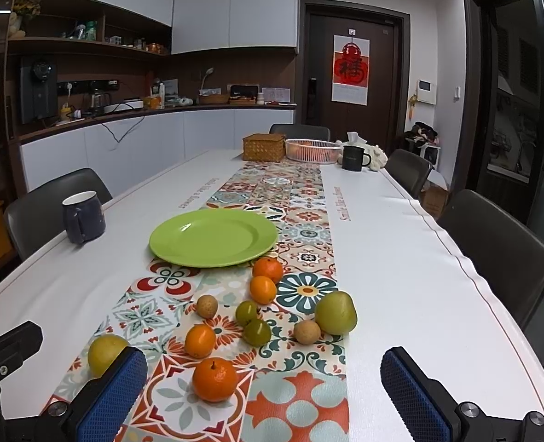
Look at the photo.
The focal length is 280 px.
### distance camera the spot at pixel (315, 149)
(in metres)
1.159 m.

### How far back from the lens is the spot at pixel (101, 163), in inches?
49.6 in.

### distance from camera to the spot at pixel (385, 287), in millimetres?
385 mm.

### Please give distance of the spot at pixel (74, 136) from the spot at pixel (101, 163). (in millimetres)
245 mm.

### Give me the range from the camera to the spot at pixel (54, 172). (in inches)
37.5 in.

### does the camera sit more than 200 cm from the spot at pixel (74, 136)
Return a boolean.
False

